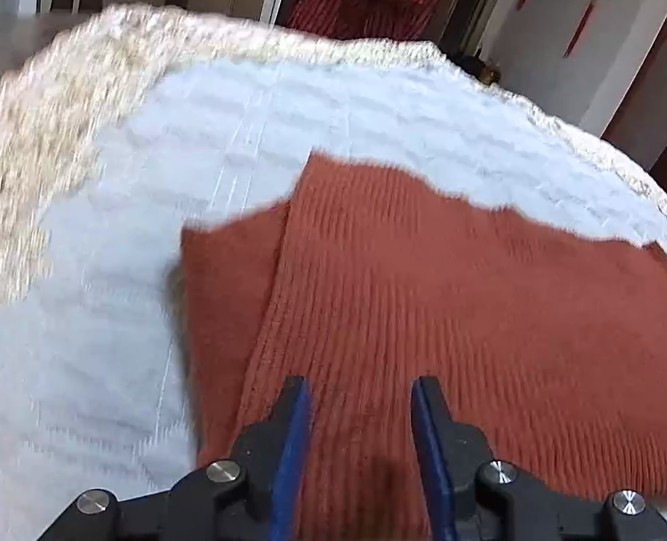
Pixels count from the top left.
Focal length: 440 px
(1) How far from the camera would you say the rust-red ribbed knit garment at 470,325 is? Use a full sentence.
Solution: Measured from the camera, the rust-red ribbed knit garment at 470,325 is 18 cm away.
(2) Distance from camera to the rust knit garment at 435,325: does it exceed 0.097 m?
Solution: yep
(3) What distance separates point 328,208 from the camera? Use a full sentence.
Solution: Looking through the camera, point 328,208 is about 22 cm away.
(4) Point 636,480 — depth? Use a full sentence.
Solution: The estimated depth of point 636,480 from the camera is 14 cm.
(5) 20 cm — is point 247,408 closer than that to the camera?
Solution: yep
